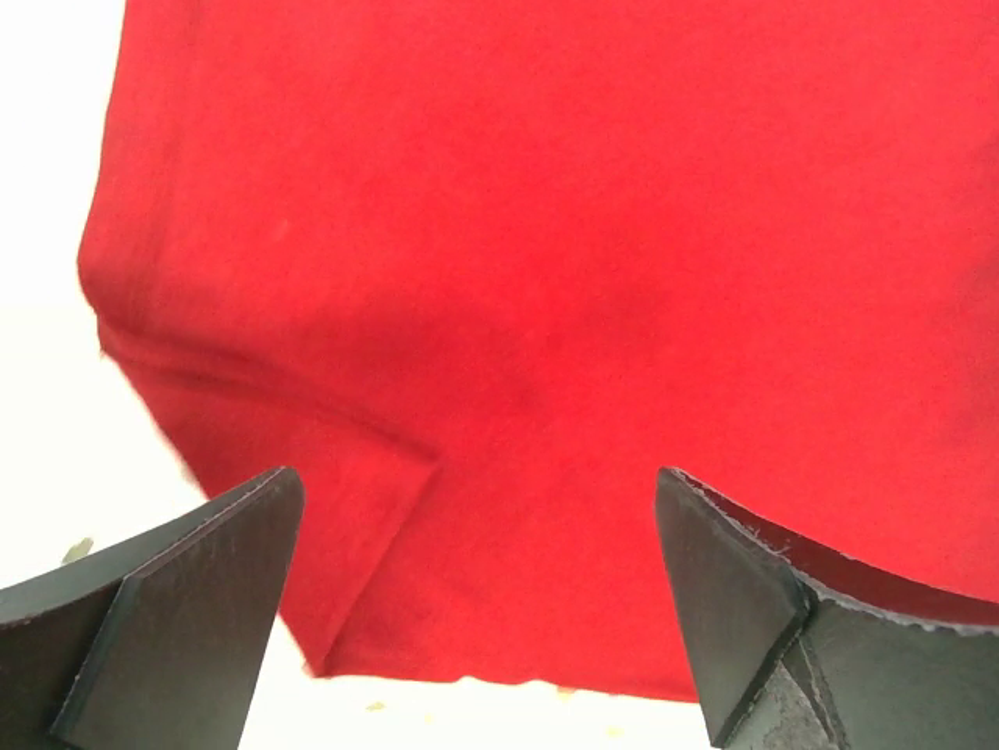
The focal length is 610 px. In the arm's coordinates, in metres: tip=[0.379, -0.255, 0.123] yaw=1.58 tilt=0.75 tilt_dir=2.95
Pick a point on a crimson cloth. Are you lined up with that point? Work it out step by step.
Crimson cloth: pixel (479, 264)
Going straight down, the gripper lands at: (440, 410)
Gap right in the picture ~ 0.017 m
Gap up in the picture ~ 0.059 m
Picture right, in the arm's axes = (cos(yaw), sin(yaw)) = (cos(1.58), sin(1.58)) = (-0.009, 1.000)
Picture up, in the arm's axes = (-sin(yaw), cos(yaw)) = (-1.000, -0.009)
Move = gap right * picture right + gap up * picture up = 0.017 * (-0.009, 1.000) + 0.059 * (-1.000, -0.009) = (-0.059, 0.016) m
Goal = tip + move = (0.379, -0.255) + (-0.059, 0.016) = (0.320, -0.239) m
Distance to move = sqrt((-0.059)**2 + 0.016**2) = 0.061 m
Lined up (within 0.02 m)? 0.061 >= 0.02, so no
